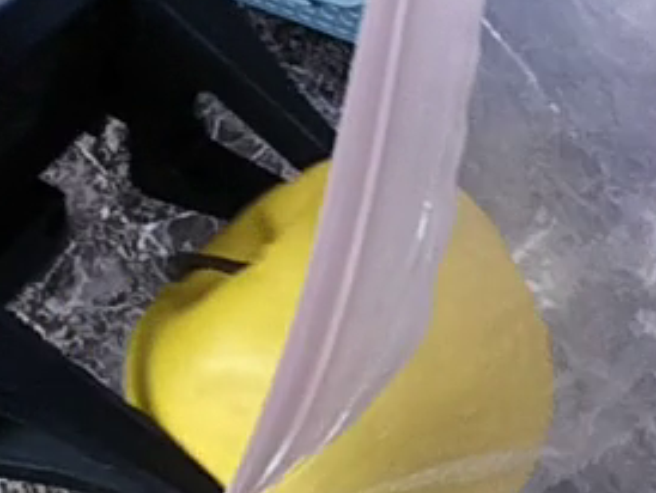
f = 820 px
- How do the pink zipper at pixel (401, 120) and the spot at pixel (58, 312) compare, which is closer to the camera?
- the pink zipper at pixel (401, 120)
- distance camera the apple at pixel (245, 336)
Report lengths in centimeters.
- 12.4 centimeters
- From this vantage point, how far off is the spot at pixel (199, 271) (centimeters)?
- 14.1 centimeters
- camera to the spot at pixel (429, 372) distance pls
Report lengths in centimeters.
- 12.6 centimeters
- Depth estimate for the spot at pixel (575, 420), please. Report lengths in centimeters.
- 33.0 centimeters
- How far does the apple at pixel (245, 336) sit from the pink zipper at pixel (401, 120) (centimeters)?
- 4.0 centimeters
